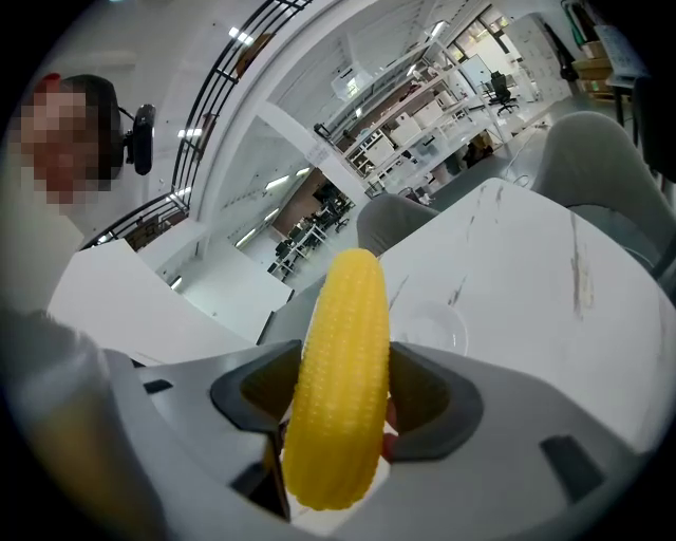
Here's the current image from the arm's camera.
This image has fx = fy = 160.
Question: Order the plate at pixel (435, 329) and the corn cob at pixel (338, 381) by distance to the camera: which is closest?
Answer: The corn cob

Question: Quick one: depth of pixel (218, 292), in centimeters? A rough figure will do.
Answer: 329 cm

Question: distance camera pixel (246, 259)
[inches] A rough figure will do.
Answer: 167 in

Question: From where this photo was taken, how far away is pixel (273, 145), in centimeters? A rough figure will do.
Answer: 256 cm

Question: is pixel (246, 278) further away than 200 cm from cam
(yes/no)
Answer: Yes

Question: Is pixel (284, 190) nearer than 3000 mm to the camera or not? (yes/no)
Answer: No

